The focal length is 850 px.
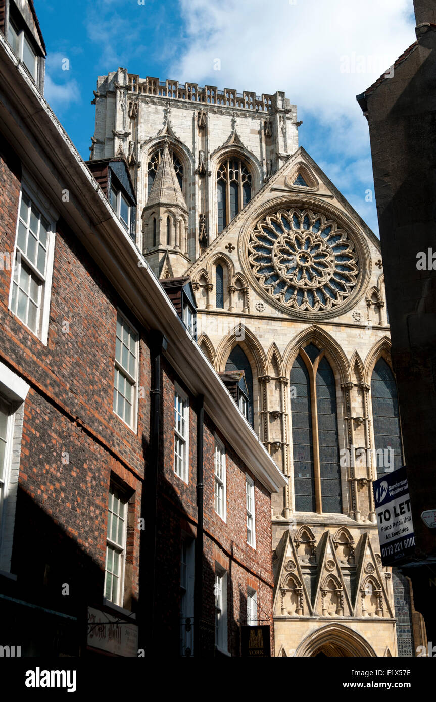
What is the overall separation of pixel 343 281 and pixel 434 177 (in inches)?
639

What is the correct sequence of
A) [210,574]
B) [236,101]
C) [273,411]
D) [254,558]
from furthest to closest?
[236,101] → [273,411] → [254,558] → [210,574]

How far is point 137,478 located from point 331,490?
15049mm

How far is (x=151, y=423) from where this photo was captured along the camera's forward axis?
45.4 feet

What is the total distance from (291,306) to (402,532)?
17798 millimetres

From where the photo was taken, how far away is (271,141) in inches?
2012

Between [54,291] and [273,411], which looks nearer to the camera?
[54,291]

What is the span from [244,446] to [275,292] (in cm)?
1090

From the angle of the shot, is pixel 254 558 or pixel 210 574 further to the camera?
pixel 254 558

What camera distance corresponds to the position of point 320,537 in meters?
25.9

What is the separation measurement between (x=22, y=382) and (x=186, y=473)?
657 centimetres

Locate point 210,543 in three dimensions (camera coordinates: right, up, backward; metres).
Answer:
(-0.15, -3.71, -16.39)

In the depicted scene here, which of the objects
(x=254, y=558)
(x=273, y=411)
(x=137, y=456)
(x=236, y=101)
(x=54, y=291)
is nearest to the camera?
(x=54, y=291)

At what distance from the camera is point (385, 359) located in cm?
2892

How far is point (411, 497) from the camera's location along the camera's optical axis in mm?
12461

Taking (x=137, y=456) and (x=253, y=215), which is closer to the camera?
(x=137, y=456)

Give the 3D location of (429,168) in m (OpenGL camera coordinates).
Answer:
(3.55, 3.07, -14.31)

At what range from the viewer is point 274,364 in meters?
28.0

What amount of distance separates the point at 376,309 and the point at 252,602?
13088 mm

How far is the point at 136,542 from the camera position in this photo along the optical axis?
12555 mm

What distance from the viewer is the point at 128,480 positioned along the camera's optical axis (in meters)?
12.5

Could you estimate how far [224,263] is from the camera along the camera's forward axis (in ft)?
97.2

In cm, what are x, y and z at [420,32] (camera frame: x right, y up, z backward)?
(358, 564, -1506)
